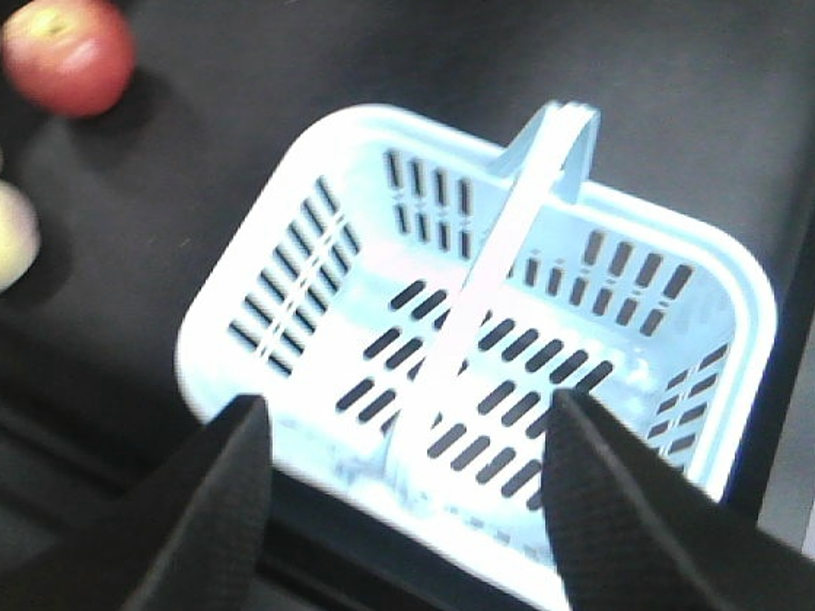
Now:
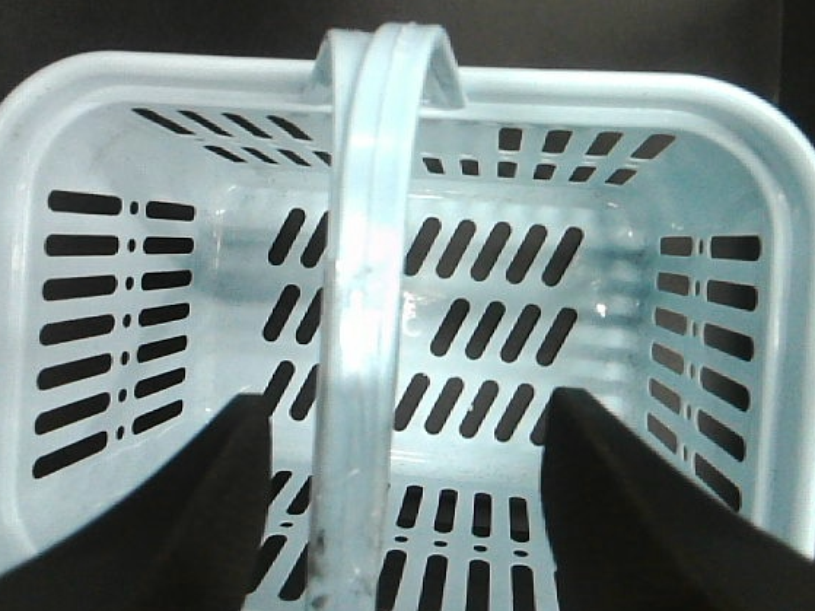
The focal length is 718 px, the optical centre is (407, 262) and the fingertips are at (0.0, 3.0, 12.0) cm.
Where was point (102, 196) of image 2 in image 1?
[335, 198]
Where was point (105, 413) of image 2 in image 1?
[265, 330]
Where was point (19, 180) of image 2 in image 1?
[313, 159]
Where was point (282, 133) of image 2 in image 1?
[455, 203]
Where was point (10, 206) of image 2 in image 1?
[301, 170]
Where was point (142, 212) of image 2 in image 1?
[342, 224]
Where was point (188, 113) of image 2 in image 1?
[414, 164]
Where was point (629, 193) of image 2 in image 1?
[653, 346]
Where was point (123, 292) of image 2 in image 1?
[310, 263]
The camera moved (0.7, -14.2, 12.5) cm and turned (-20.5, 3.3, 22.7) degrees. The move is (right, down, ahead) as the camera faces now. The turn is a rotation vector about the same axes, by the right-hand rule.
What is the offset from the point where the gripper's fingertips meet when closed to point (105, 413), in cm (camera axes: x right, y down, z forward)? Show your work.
Same point in image 1: (265, 330)
Lens distortion: small
Without the rotation = (265, 330) rotated by (20.5, -3.3, -22.7) degrees = (206, 135)
Parallax in y = 135 - 413 = -278 px
Pixels from centre = 135 - 262 = -127 px
Depth = (focal length * move down - pixels from centre * move ahead) / parallax = (718 * (-14.2) - (-127) * 12.5) / (-278) = (-10195.6 - (-1587.5)) / (-278) = -8608.1 / (-278) = 31.0 cm
Right of the camera = (x - centre x) * depth / focal length = (105 - 407) * 31.0 / 718 = -13.0 cm
Down from the camera = (y - centre y) * depth / focal length = (413 - 262) * 31.0 / 718 = 6.5 cm
From the fingertips = (right, down, depth) - fingertips = (-13.0, 6.5, 31.0) - (0.0, 3.0, 12.0) = (-13.0, 3.5, 19.0) cm
Between the fingers? no
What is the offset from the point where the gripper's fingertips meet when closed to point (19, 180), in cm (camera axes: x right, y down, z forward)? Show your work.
Same point in image 1: (313, 159)
Lens distortion: small
Without the rotation = (313, 159) rotated by (20.5, -3.3, -22.7) degrees = (166, -64)
Parallax in y = -64 - 180 = -244 px
Pixels from centre = -64 - 262 = -326 px
Depth = (focal length * move down - pixels from centre * move ahead) / parallax = (718 * (-14.2) - (-326) * 12.5) / (-244) = (-10195.6 - (-4075)) / (-244) = -6120.6 / (-244) = 25.1 cm
Right of the camera: about -13.4 cm
Down from the camera: about -2.9 cm
From the fingertips = (right, down, depth) - fingertips = (-13.4, -2.9, 25.1) - (0.0, 3.0, 12.0) = (-13.4, -5.9, 13.1) cm
Between the fingers? no
